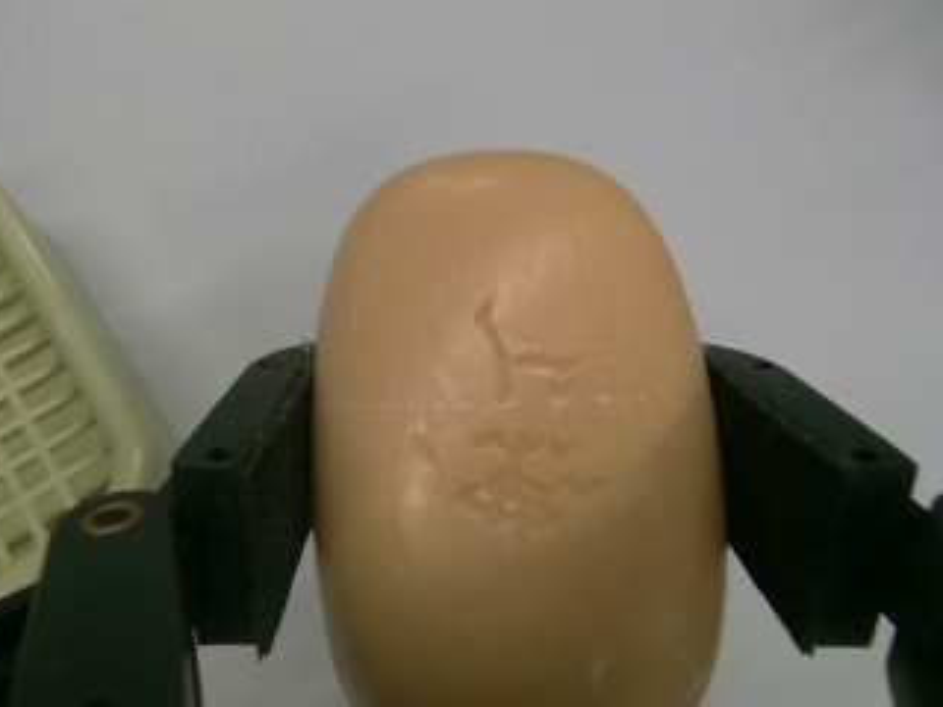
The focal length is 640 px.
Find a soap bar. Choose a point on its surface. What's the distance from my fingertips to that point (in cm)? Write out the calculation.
Where the fingertips would meet: pixel (497, 390), depth ≈ 11.2 cm
Soap bar: pixel (520, 519), depth ≈ 7.1 cm
Forward = object depth - fingertip depth = 7.1 - 11.2 = -4.1 cm
Right of the fingertips ≈ -0.1 cm
Down from the fingertips ≈ 1.2 cm
Total distance = √(forward² + right² + down²) = √((-4.1)² + (-0.1)² + 1.2²) = 4.3 cm
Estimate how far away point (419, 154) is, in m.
0.22
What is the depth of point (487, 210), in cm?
8.5
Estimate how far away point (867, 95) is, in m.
0.25
